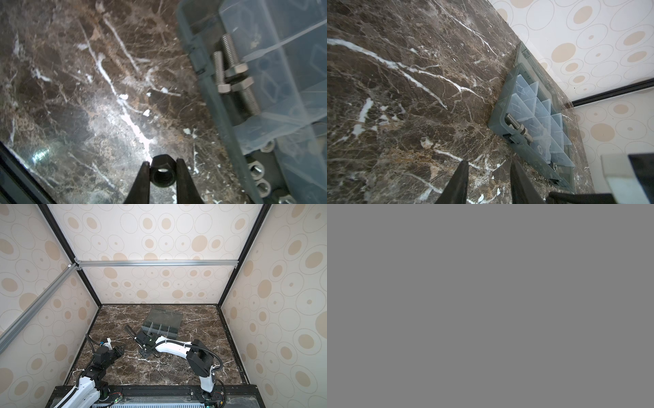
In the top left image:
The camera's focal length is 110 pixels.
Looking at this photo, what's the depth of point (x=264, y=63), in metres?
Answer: The camera is 0.119 m from point (x=264, y=63).
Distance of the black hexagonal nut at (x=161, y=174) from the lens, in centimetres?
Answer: I'd estimate 9.2 cm.
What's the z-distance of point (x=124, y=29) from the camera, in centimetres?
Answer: Roughly 15.9 cm.
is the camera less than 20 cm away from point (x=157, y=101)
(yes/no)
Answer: yes
